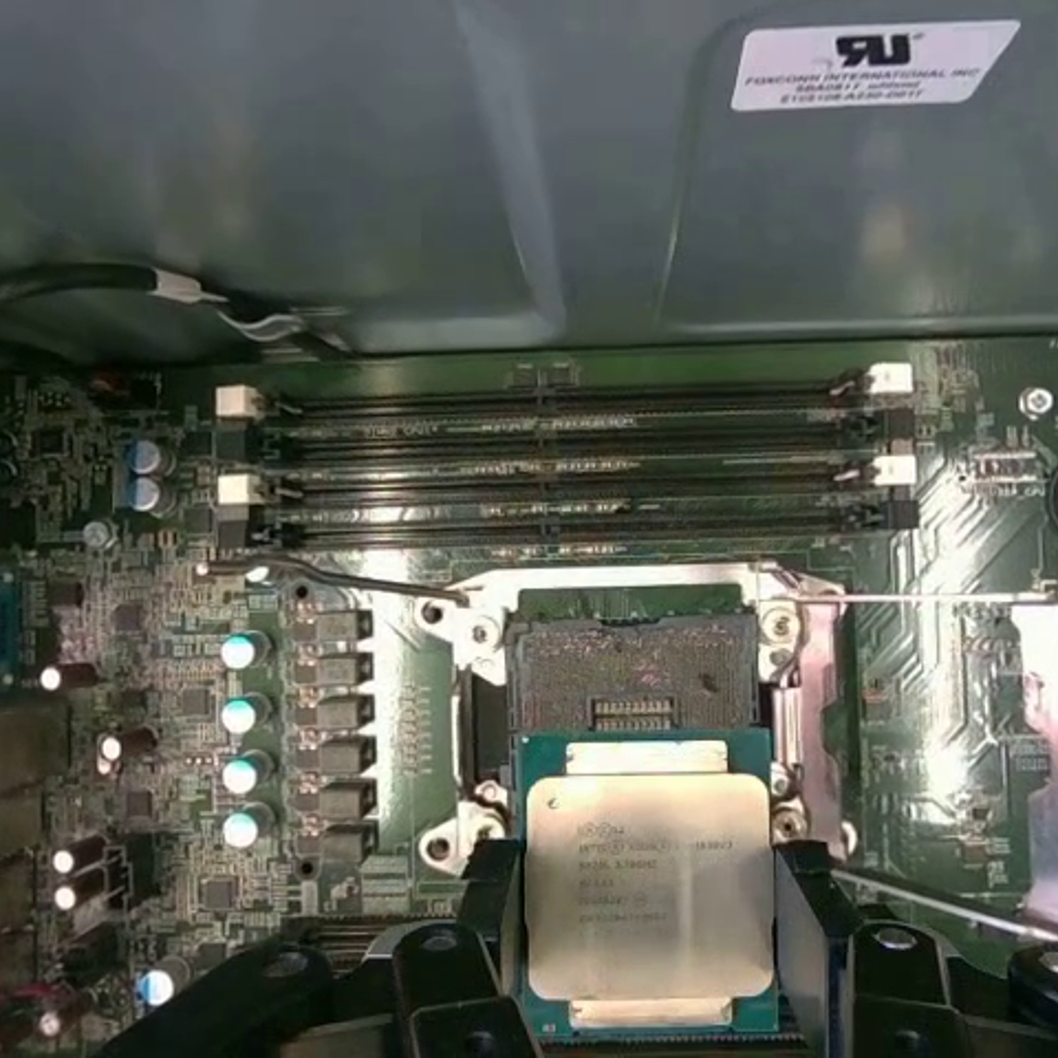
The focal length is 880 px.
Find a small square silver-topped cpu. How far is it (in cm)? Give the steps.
Pixel: (649, 869)
Endpoints: (649, 774), (649, 997)
Size in the image = 997 - 774 = 223 px
True size: about 3.8 cm
Distance = focal length * true size / size in the image = 880 * 3.8 / 223 = 15.0 cm
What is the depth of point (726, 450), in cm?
20.8
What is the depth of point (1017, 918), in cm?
20.3
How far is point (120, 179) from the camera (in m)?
0.128
